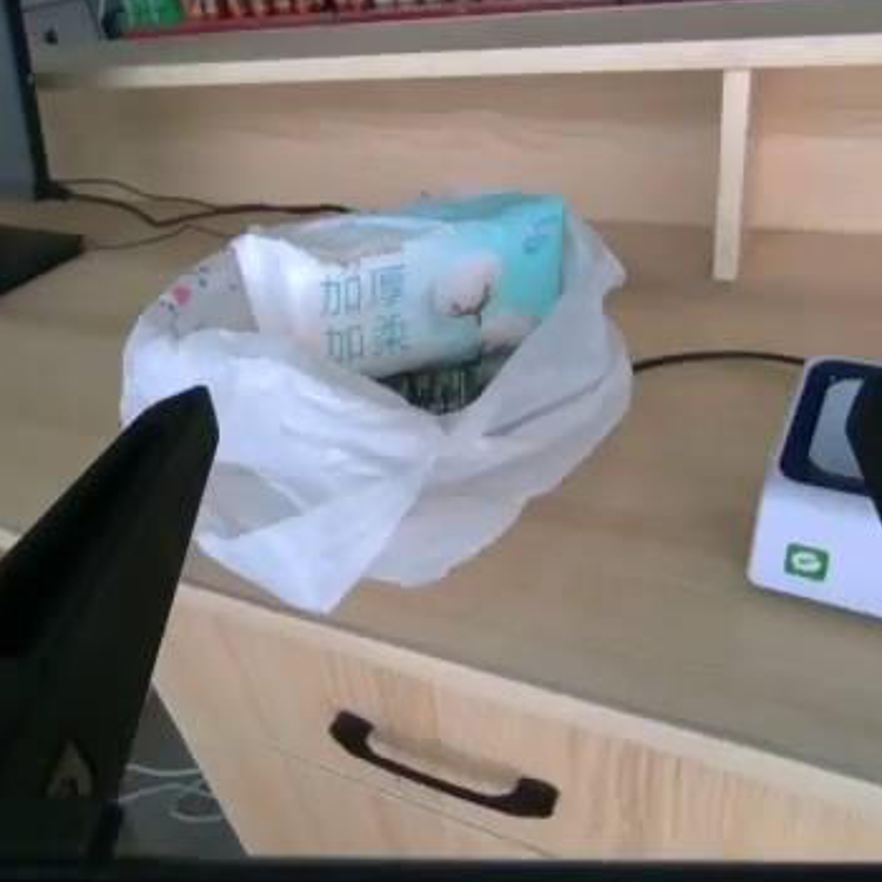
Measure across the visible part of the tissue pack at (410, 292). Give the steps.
True size ~ 9.4 cm
Endpoints: (398, 214), (422, 368)
Size in the image = sqrt((422 - 398)**2 + (368 - 214)**2) = 156 px
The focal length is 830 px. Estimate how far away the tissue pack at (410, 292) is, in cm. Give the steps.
Depth = focal length * true size / size in the image = 830 * 9.4 / 156 = 50.0 cm
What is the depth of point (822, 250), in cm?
65.3
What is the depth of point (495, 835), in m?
0.474
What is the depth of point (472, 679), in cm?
37.7
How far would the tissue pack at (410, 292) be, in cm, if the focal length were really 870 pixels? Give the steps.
Depth = focal length * true size / size in the image = 870 * 9.4 / 156 = 52.4 cm
